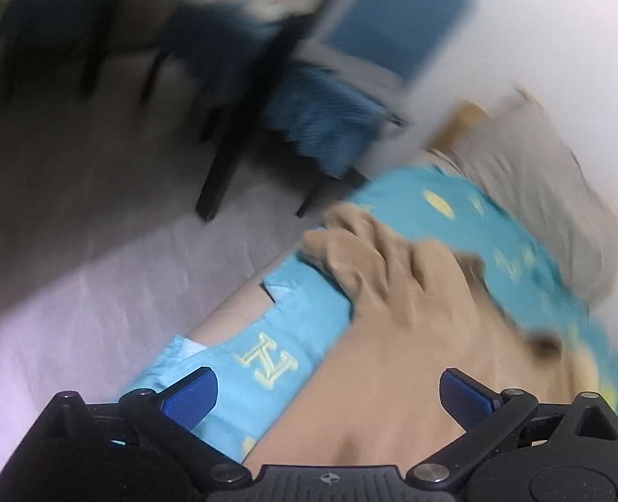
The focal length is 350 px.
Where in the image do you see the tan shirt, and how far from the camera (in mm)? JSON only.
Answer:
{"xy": [402, 336], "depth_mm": 332}

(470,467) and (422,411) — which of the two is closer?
(470,467)

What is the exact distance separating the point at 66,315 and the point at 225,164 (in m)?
0.491

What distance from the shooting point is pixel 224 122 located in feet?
3.707

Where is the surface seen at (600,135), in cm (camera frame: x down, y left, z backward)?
(-43.6, -98.4, -83.4)

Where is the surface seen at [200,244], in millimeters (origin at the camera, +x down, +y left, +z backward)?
(-20, 270, -841)

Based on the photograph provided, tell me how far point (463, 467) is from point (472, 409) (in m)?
0.052

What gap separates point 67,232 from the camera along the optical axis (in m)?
0.664

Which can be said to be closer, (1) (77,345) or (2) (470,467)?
(2) (470,467)

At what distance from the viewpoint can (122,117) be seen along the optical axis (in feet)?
3.368

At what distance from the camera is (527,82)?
0.917 metres

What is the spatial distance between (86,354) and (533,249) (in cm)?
105.9

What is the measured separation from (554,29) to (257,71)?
1018 millimetres

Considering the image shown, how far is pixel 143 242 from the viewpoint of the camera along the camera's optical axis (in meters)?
0.761

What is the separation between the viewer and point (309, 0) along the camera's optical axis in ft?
1.687

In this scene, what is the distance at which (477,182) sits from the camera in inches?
35.66

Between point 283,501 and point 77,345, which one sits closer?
point 283,501

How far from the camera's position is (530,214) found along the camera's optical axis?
2.832 feet

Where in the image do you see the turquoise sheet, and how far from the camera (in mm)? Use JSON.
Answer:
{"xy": [290, 331], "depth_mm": 281}
